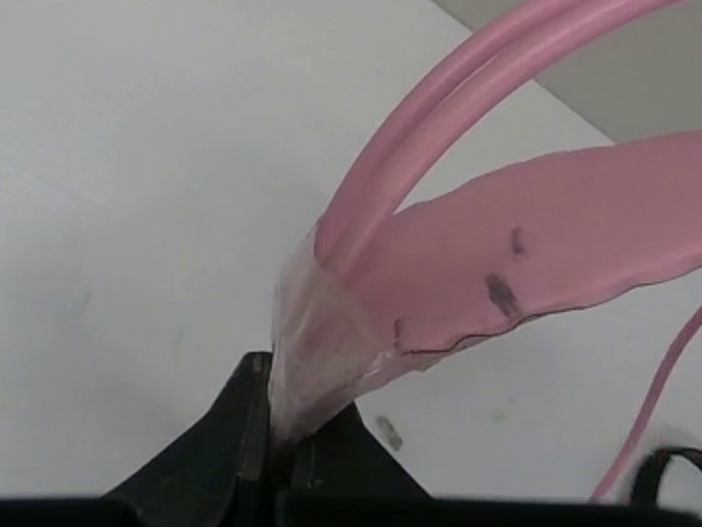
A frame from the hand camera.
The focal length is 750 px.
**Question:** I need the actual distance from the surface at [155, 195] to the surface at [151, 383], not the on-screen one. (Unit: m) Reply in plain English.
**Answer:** Close to 0.123 m.

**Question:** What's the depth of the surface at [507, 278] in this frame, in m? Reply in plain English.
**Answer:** Around 0.102 m.

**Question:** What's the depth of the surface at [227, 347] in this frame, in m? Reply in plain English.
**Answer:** It's about 0.503 m away.

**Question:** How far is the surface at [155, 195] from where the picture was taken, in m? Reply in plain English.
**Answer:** Close to 0.485 m.

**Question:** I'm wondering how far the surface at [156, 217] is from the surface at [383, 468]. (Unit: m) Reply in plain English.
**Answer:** I get 0.422 m.

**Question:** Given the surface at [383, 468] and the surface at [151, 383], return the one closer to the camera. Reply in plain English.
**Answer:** It's the surface at [383, 468].

